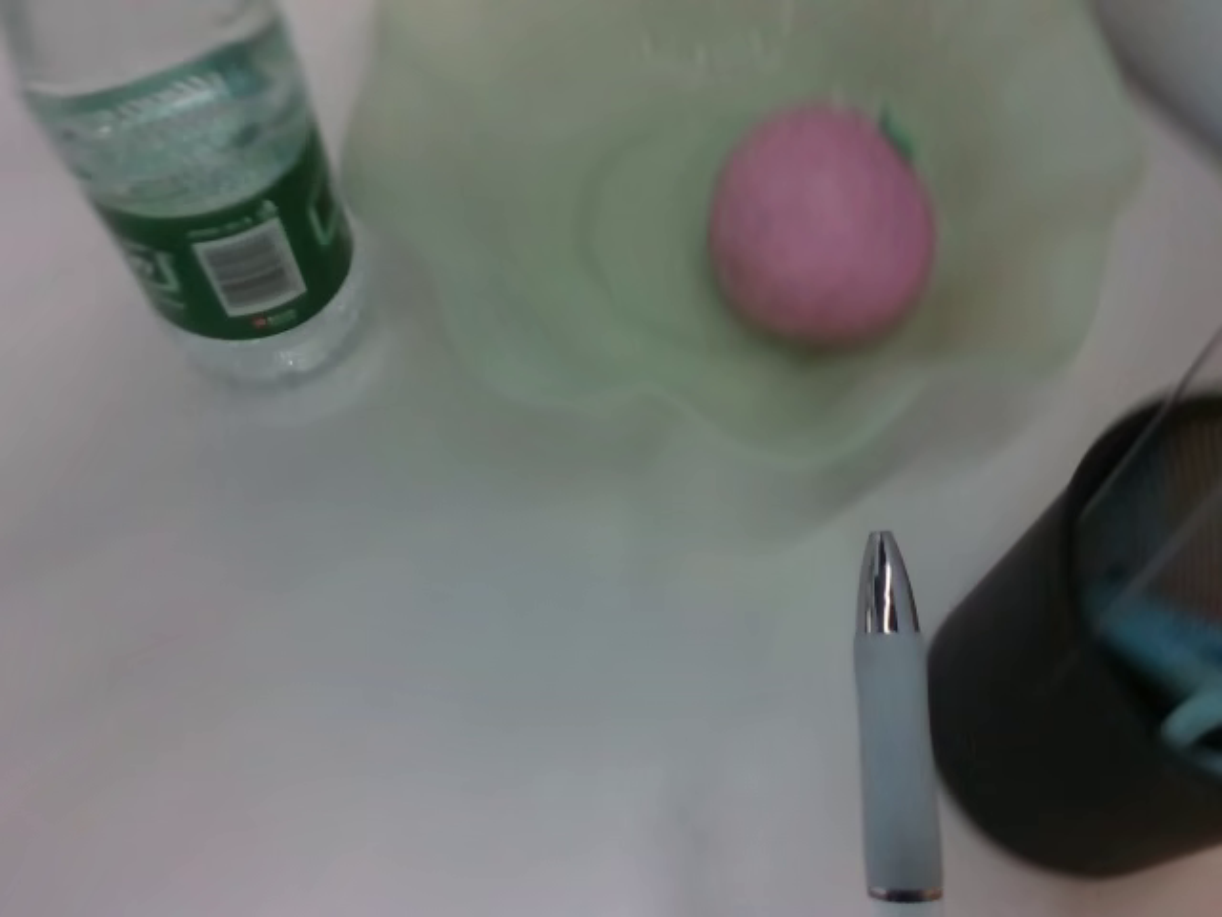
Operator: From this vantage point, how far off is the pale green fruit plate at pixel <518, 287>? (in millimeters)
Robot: 340
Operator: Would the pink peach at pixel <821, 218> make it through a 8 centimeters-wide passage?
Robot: yes
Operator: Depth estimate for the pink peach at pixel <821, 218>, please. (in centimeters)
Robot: 30.7
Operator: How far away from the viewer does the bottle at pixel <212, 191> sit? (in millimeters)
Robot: 265
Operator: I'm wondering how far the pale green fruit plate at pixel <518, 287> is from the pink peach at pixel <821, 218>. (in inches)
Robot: 3.6
